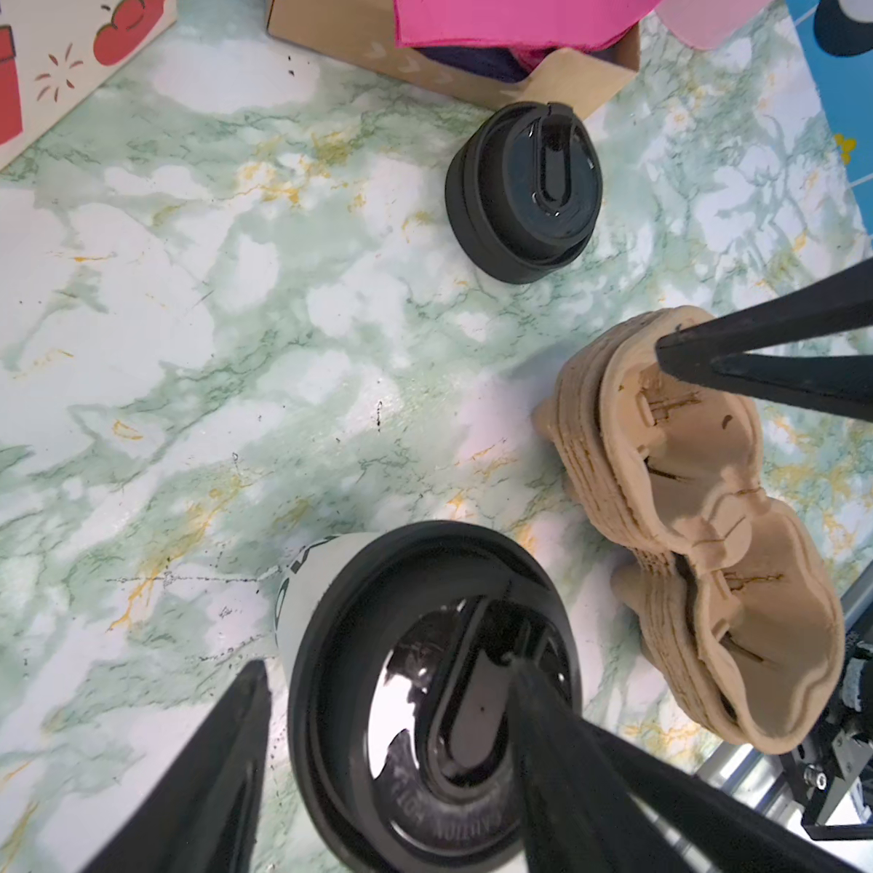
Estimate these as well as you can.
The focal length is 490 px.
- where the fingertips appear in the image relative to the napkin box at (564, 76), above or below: below
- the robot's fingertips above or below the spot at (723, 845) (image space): above
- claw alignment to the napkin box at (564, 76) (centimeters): right by 11; up by 12
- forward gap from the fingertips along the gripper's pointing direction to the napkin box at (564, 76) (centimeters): 27
